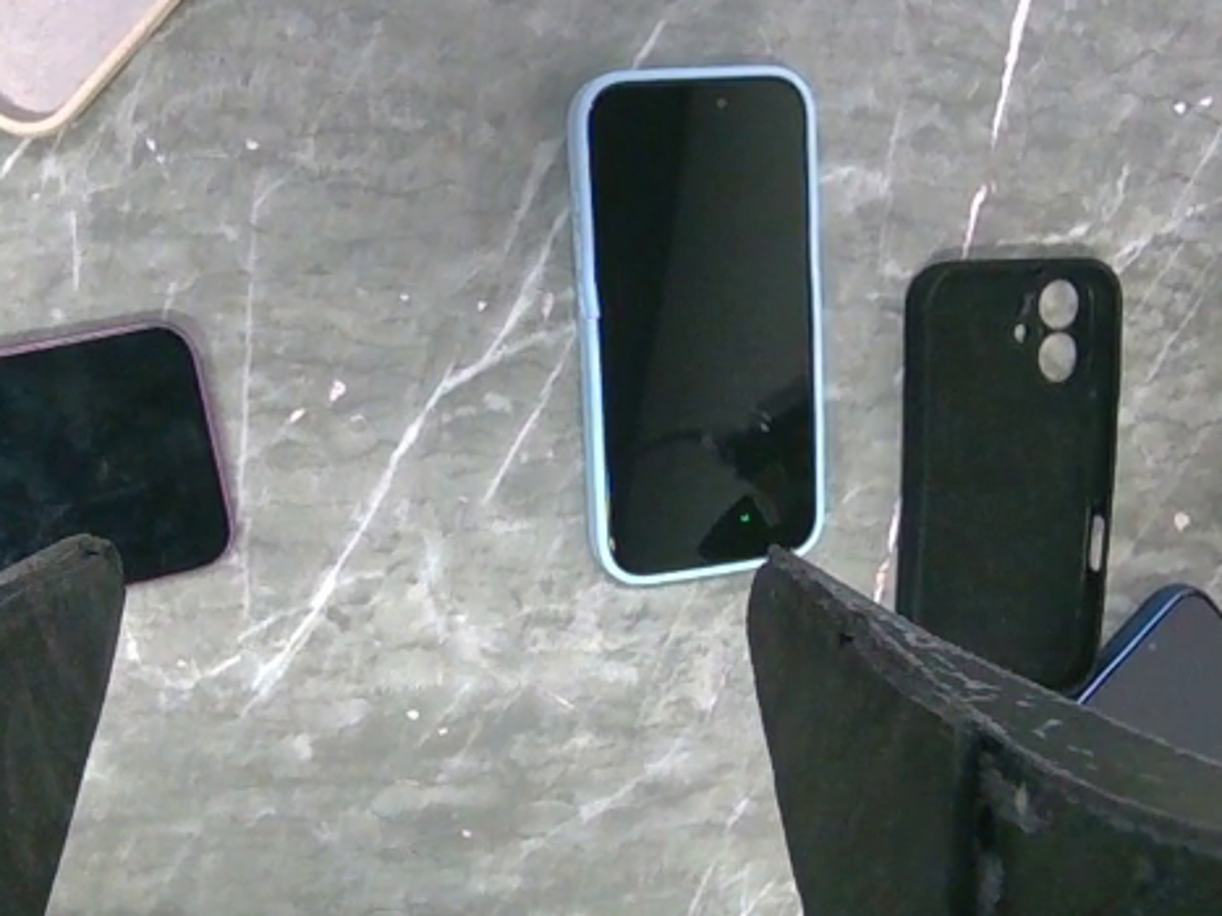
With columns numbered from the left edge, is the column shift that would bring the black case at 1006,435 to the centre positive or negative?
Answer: negative
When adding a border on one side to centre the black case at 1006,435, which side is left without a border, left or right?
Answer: left
